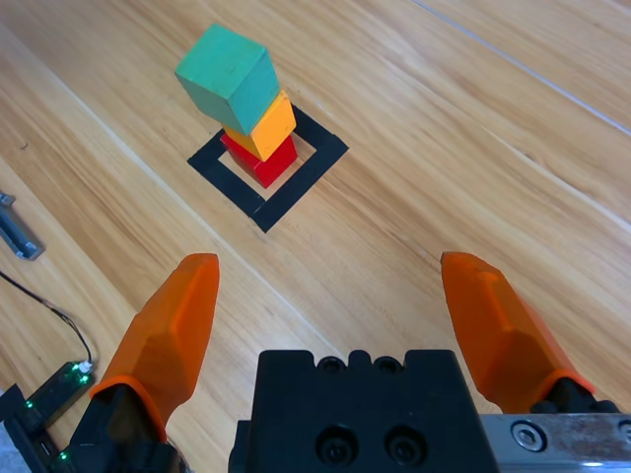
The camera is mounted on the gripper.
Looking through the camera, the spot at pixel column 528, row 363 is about 0.097 m away.
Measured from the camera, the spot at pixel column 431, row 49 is 0.347 m away.
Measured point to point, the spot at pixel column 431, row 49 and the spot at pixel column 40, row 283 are 0.402 m apart.
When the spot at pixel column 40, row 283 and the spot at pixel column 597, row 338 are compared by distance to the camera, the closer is the spot at pixel column 597, row 338.
